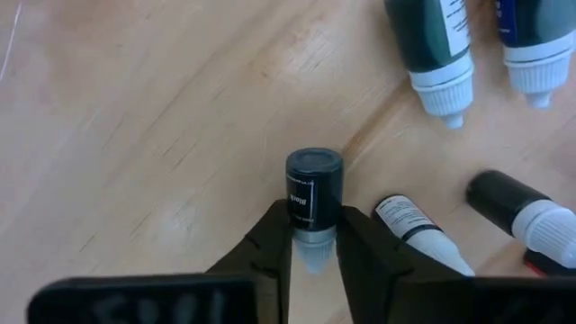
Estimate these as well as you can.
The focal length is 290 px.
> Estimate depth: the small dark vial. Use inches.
The small dark vial is at a depth of 3.5 inches.
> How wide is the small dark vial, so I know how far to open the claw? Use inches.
The real-world width of the small dark vial is close to 0.7 inches.
